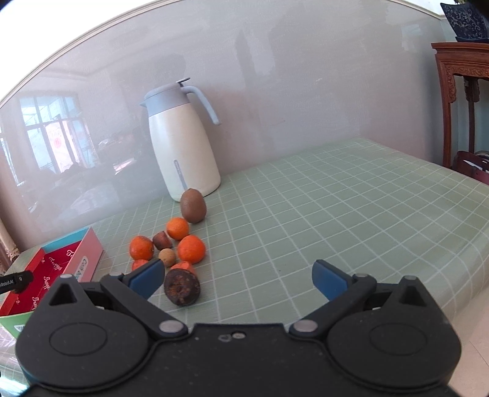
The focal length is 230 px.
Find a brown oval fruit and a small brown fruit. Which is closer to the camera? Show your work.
Brown oval fruit: pixel (192, 205), depth ≈ 38.4 cm
Small brown fruit: pixel (167, 255), depth ≈ 30.5 cm
Comparison: 30.5 < 38.4
Closer to the camera: small brown fruit
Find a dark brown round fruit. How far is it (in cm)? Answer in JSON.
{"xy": [180, 284], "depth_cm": 23.3}
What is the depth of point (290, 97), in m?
0.56
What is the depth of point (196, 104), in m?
0.52
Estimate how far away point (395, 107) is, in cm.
61.0
